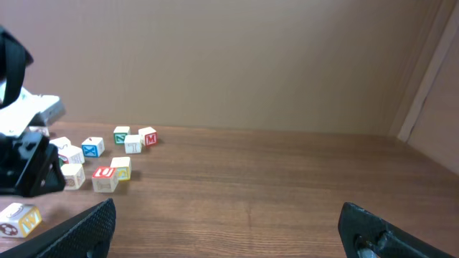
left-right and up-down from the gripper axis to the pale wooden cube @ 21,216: left 25.6 cm, down 14.7 cm
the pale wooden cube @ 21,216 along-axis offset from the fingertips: 14.2 cm
